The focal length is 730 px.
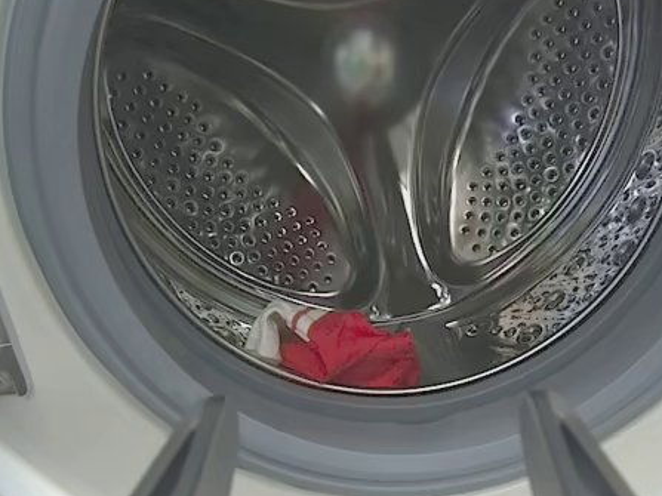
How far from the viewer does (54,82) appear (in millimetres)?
265

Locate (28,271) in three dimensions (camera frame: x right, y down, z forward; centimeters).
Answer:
(-12.1, 1.1, 29.6)

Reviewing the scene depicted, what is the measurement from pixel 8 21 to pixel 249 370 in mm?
192

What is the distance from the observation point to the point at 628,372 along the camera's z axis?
1.065ft

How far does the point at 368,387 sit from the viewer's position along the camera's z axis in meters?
0.39

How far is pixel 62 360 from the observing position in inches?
12.29

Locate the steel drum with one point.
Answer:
(368,213)

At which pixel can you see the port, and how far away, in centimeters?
(376, 415), 36.9 centimeters

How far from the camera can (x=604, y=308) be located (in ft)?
1.18

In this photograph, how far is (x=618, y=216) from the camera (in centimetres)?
35.2

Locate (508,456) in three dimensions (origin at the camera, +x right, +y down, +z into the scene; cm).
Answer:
(8.5, 10.1, 33.9)

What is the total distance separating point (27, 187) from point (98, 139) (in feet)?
0.11

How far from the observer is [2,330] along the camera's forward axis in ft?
0.98

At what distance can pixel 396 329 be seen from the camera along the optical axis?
396 millimetres

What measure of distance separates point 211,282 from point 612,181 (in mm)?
206
